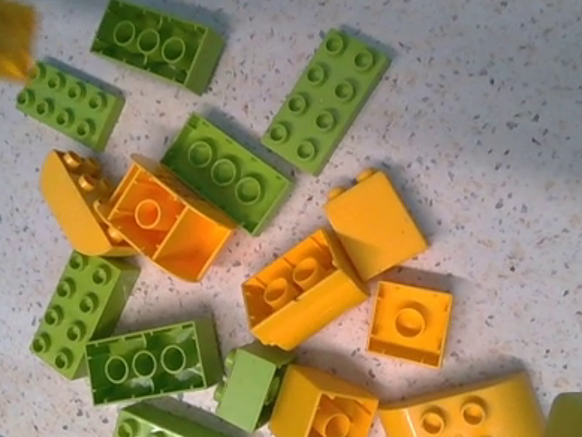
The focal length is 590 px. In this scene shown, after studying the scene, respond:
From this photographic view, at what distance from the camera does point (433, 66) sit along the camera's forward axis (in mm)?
268

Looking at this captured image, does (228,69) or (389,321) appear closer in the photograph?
(389,321)

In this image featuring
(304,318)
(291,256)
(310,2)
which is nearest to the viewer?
(304,318)

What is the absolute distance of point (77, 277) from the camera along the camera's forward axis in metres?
0.295

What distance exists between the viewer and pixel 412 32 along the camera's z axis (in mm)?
272

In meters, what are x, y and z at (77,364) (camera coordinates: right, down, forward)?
(-0.109, 0.074, 0.292)

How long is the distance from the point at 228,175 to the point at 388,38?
100 mm

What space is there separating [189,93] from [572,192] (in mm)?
187

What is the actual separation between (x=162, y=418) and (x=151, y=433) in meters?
0.011

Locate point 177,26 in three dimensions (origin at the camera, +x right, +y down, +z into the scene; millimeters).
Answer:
(-59, -99, 295)

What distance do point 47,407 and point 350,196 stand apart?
0.206 meters

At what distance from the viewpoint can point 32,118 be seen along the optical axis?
33.7 centimetres

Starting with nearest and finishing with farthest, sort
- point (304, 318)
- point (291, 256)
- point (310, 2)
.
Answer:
point (304, 318) → point (291, 256) → point (310, 2)

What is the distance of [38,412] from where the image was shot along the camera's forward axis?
319 mm

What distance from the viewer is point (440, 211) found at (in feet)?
0.862

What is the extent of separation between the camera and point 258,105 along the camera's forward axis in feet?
0.961

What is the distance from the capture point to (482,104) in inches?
10.26

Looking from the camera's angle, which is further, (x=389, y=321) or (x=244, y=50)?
(x=244, y=50)

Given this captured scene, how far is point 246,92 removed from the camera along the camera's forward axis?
0.969 ft

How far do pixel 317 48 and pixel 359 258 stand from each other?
106 millimetres

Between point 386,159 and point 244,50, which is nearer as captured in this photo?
point 386,159

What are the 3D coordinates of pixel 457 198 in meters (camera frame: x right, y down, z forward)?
(0.072, -0.009, 0.261)

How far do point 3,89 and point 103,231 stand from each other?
13.8 cm
